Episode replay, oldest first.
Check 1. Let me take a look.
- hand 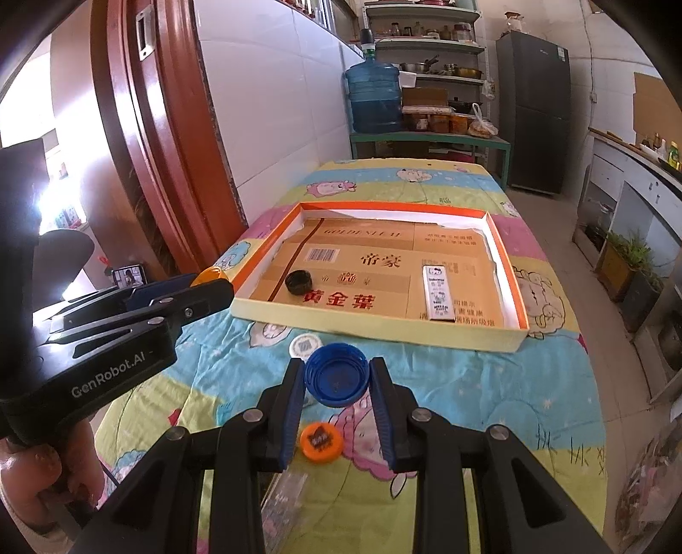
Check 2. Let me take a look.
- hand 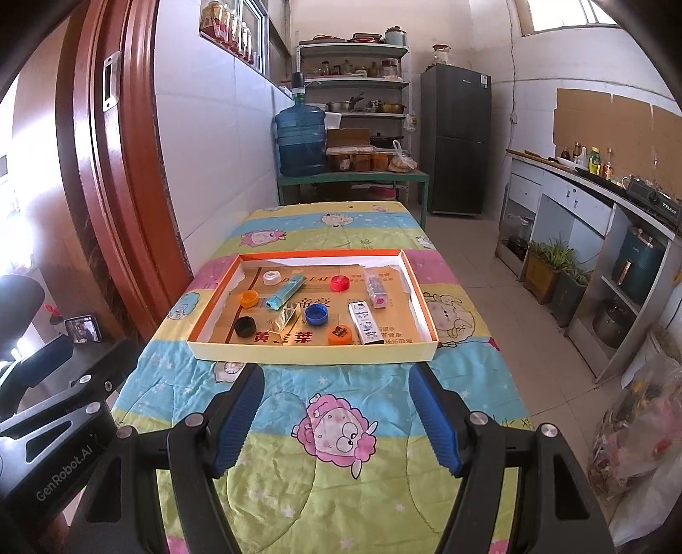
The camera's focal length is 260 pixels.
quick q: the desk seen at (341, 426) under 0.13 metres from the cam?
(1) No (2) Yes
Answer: 1
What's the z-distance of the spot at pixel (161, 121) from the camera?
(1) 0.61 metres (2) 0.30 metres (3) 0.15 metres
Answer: 2
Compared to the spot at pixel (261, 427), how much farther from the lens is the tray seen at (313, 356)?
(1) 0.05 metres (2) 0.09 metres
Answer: 1
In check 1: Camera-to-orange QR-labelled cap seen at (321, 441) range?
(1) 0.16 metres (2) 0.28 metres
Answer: 1
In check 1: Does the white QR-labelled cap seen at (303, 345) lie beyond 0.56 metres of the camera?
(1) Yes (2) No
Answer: 2
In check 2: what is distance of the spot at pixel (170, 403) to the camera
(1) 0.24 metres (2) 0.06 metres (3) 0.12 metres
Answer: 1
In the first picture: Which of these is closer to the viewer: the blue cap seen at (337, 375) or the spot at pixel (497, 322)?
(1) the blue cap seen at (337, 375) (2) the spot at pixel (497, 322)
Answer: 1
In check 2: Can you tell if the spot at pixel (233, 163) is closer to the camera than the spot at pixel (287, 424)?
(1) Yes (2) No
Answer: 2
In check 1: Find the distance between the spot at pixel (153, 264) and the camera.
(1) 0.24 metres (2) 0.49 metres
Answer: 2
